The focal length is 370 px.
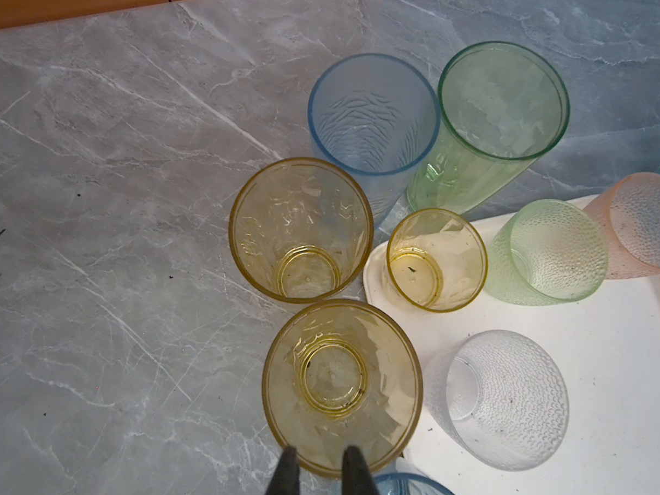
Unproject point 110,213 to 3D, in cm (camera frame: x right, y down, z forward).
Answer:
(-21.6, -3.1, 35.8)

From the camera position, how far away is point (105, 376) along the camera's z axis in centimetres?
31.6

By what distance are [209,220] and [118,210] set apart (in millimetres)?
90

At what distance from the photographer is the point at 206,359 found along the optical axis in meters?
0.323

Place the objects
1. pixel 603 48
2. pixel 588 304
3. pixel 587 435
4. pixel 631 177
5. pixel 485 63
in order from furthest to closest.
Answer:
pixel 603 48 > pixel 588 304 > pixel 587 435 > pixel 631 177 > pixel 485 63

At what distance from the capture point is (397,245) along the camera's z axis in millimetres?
308

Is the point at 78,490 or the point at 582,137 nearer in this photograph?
the point at 78,490

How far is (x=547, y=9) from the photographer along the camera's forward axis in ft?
1.452

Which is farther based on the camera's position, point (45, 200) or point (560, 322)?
point (45, 200)

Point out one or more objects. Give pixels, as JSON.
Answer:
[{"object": "yellow glass", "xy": [341, 386]}]

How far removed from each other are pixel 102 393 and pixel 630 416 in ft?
1.496

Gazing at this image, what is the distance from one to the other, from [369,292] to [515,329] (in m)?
0.136

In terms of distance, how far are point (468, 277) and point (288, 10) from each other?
0.350 meters

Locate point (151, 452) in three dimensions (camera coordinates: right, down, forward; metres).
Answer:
(-0.150, 0.162, 0.301)

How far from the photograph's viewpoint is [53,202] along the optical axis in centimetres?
36.0

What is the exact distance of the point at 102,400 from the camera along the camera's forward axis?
12.23 inches

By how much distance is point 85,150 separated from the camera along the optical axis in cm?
37.6

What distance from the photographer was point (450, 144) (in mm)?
238
